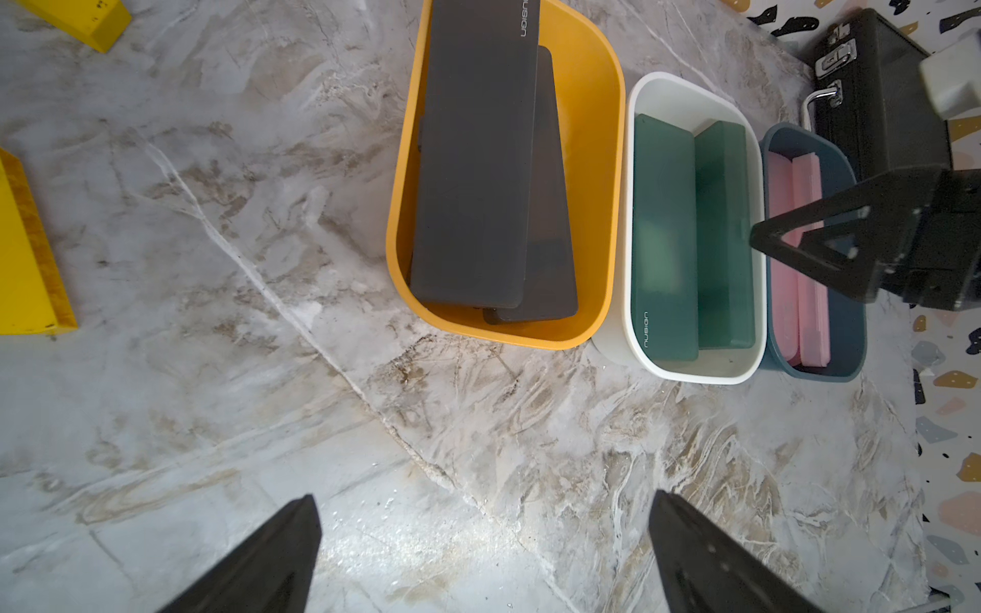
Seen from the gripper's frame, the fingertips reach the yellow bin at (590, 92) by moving 3.6 inches right, 4.6 inches up and 11.2 inches forward.
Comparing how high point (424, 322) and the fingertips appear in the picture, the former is higher.
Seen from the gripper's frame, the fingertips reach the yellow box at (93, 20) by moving 8.9 inches left, 5.6 inches up and 7.5 inches forward.
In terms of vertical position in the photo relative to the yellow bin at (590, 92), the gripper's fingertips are further down.
